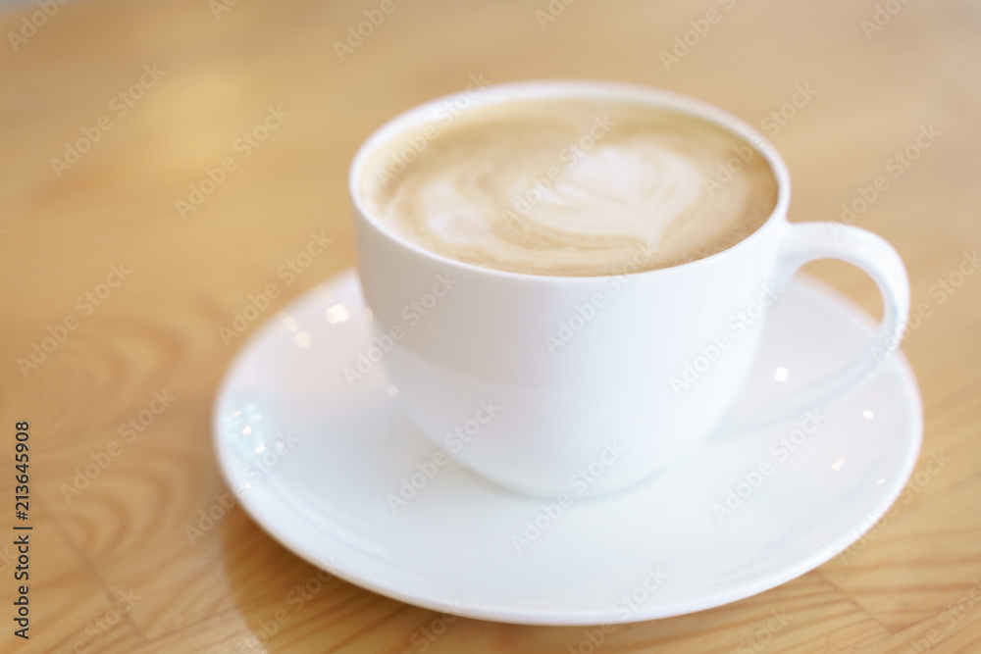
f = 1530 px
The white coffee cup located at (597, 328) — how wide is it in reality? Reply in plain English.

The width across the white coffee cup located at (597, 328) works out to 8.3cm.

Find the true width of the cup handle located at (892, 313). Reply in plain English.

From the image, the width of the cup handle located at (892, 313) is estimated at 2.8cm.

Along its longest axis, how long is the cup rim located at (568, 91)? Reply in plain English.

The longest measurement of the cup rim located at (568, 91) is around 9.8cm.

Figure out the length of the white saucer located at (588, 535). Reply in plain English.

Lengthwise, the white saucer located at (588, 535) comes in at around 14.2cm.

